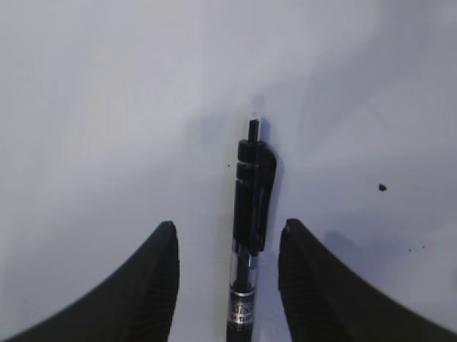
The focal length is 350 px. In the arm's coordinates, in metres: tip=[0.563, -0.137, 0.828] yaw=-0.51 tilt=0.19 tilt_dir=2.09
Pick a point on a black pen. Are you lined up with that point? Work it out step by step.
Black pen: at (250, 214)
Where the gripper would land: (235, 198)
Offset right in the image ≈ 0.007 m
Offset up in the image ≈ -0.006 m
Image right, in the arm's axes = (cos(yaw), sin(yaw)) = (cos(-0.51), sin(-0.51)) = (0.873, -0.488)
Image up, in the arm's axes = (-sin(yaw), cos(yaw)) = (0.488, 0.873)
Move = offset right * image right + offset up * image up = 0.007 * (0.873, -0.488) + (-0.006) * (0.488, 0.873) = (0.003, -0.009) m
Target = tip + move = (0.563, -0.137) + (0.003, -0.009) = (0.566, -0.146) m
Length of the move = sqrt(0.003^2 + (-0.009)^2) = 0.009 m
Lined up (within 0.02 m)? 0.009 < 0.02, so yes
